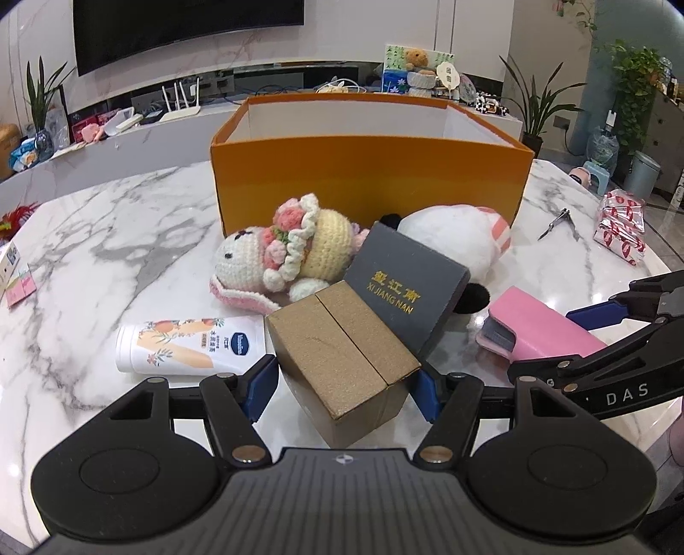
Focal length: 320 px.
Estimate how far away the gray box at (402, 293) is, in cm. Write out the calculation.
Physical size ≈ 7.5 cm
Edge pixels: (350, 265), (448, 318)
Size in pixels = √((448 - 350)² + (318 - 265)²) = 111 px
Depth = focal length · physical size / size in pixels = 320 · 7.5 / 111 = 21.6 cm
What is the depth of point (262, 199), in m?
0.26
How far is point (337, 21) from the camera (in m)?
1.18
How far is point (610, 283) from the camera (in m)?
0.30
